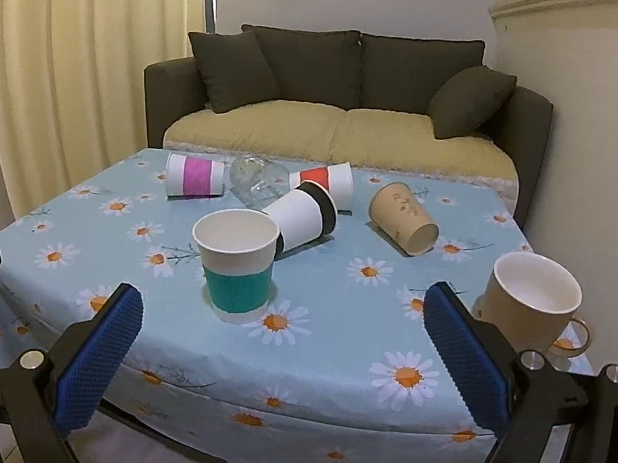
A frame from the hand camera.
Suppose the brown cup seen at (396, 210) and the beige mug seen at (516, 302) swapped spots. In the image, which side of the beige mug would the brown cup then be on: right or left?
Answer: right
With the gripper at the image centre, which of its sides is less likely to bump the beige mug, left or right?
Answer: left
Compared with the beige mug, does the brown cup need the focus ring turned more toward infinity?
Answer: yes
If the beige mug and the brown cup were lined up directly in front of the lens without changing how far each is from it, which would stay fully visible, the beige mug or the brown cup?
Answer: the beige mug
